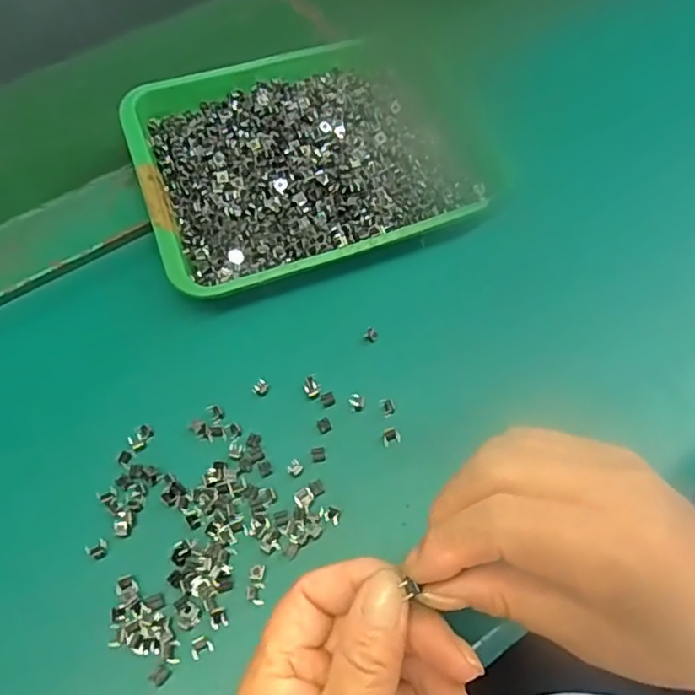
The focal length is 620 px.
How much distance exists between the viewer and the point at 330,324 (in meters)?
0.342

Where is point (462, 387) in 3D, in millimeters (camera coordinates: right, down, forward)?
(63, 22, 338)

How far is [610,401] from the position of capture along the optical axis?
33.4cm

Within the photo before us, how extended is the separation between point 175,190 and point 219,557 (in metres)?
0.220

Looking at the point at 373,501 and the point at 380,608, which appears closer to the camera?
the point at 380,608

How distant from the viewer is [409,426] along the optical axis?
1.052 ft

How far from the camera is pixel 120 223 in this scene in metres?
0.382

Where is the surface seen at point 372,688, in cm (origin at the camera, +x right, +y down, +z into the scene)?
(0.8, 10.8, 19.7)

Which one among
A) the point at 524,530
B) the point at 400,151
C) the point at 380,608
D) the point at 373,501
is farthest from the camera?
the point at 400,151

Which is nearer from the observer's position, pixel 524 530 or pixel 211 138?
pixel 524 530

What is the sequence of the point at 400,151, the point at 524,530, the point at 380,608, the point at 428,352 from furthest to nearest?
the point at 400,151, the point at 428,352, the point at 380,608, the point at 524,530

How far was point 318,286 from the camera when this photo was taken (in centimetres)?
34.7

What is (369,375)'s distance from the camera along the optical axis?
13.09 inches

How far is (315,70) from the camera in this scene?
43.1 centimetres

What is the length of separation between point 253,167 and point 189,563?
228mm

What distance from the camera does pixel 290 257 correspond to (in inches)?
14.00

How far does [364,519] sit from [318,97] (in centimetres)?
26.8

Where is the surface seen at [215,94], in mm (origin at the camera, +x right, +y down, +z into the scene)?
(-89, -170, 417)

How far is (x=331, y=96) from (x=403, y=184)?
8.5cm

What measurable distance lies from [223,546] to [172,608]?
1.31 inches

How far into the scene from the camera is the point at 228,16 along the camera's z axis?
505mm

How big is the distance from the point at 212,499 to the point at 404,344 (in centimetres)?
13.1

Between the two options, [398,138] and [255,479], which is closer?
[255,479]
